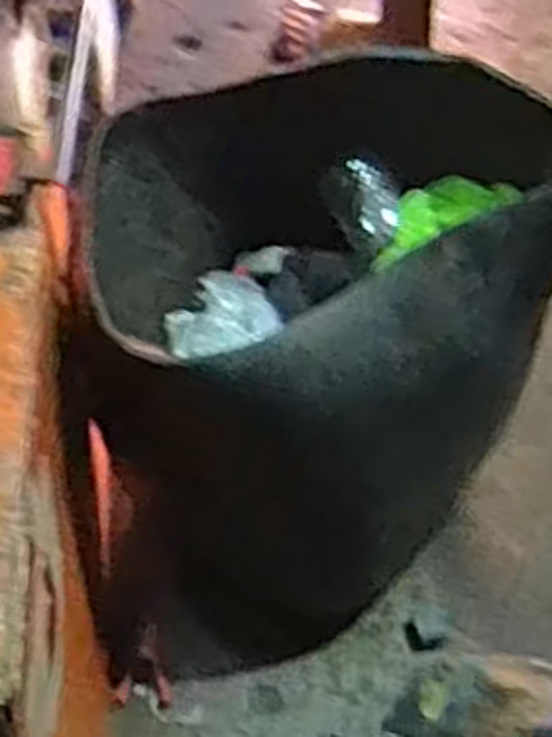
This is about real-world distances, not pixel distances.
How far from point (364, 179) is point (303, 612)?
38.2 cm

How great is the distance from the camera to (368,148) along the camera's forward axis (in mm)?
1016

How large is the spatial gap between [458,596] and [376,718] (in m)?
0.13

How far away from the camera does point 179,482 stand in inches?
39.86

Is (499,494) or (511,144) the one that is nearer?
(511,144)

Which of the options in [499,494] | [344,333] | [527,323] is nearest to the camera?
[344,333]

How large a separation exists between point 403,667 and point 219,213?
438mm

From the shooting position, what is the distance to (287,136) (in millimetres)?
1018

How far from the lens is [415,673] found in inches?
40.44

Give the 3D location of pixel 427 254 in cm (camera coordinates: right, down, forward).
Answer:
(10.5, -7.9, 79.3)

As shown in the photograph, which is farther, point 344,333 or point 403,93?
point 403,93

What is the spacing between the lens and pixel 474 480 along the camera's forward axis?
109.5 centimetres

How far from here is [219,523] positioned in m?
1.01

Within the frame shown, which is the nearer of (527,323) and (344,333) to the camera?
(344,333)

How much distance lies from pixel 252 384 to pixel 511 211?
0.750 ft

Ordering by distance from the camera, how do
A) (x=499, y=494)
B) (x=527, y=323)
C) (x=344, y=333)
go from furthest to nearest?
(x=499, y=494), (x=527, y=323), (x=344, y=333)

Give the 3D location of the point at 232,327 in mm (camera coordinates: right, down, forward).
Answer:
(-34, -33, 908)

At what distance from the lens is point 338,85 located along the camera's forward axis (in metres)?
1.00

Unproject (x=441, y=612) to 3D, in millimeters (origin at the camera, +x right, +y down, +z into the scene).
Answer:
(148, 218, 1034)

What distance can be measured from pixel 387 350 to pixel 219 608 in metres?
0.35

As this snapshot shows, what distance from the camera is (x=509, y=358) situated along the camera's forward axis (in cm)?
93.2

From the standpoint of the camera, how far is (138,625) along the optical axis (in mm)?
1030

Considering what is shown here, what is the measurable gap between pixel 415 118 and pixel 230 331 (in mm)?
262
